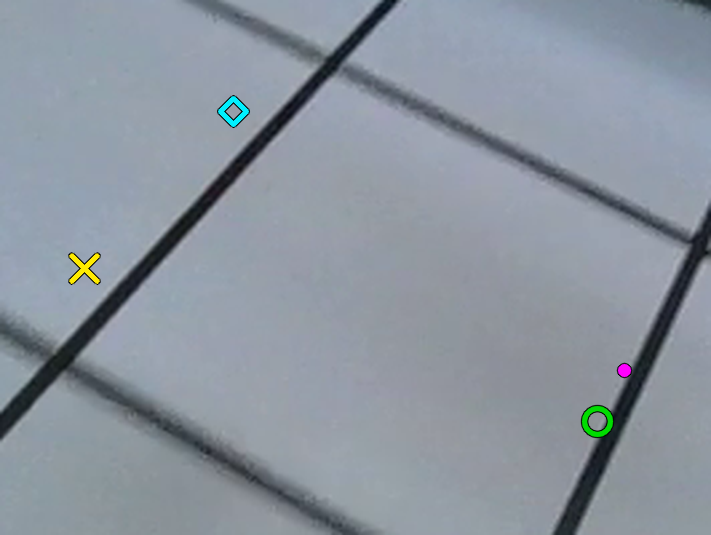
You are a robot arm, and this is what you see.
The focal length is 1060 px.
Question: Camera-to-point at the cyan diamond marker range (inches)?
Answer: 9.9

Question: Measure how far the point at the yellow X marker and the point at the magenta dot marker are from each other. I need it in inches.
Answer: 4.5

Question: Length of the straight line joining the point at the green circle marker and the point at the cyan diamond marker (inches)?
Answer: 4.3

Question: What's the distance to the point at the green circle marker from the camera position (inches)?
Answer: 8.3

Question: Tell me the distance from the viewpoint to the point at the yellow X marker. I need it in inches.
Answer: 8.8

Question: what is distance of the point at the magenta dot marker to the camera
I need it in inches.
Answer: 8.6

